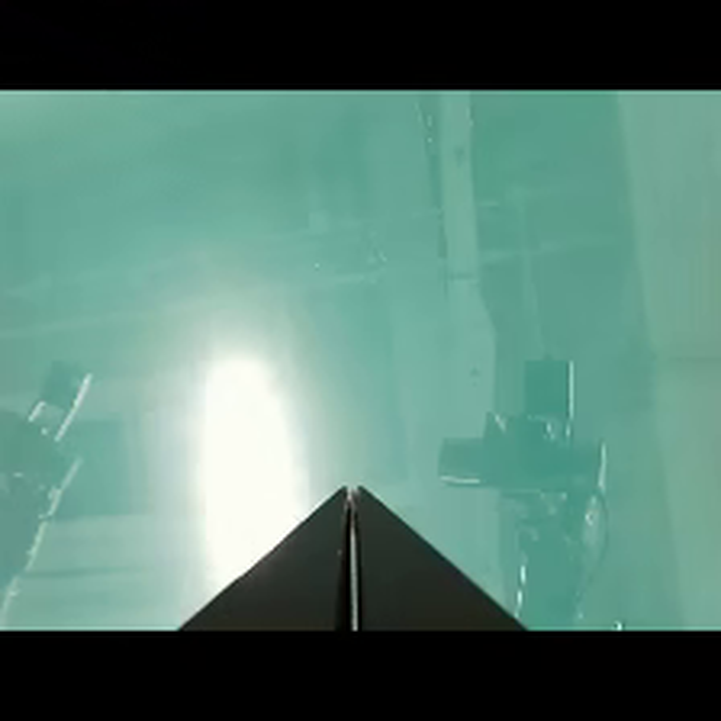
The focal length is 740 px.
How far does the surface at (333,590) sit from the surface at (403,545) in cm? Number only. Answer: 2.4
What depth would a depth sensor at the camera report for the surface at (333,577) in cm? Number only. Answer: 12.0
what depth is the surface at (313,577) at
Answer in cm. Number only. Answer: 12.0
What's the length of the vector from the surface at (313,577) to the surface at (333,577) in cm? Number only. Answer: 0.3
